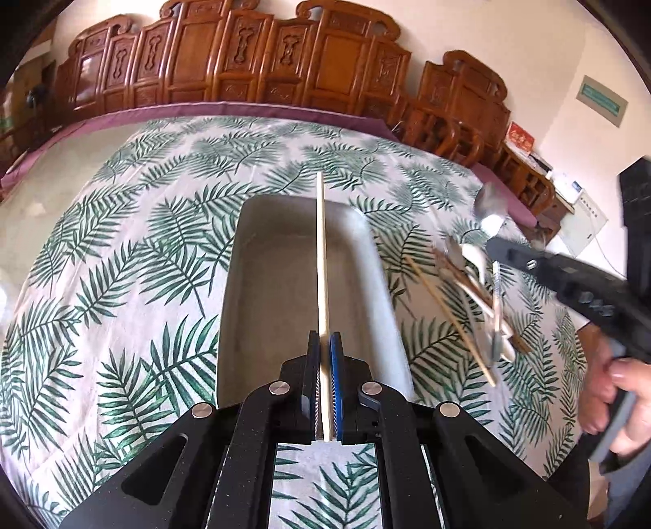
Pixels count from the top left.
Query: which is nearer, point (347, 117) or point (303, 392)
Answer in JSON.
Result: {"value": "point (303, 392)"}
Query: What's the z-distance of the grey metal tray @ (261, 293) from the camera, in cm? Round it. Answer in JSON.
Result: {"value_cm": 23}
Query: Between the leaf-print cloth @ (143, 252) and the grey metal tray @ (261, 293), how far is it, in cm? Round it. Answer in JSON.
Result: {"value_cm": 14}
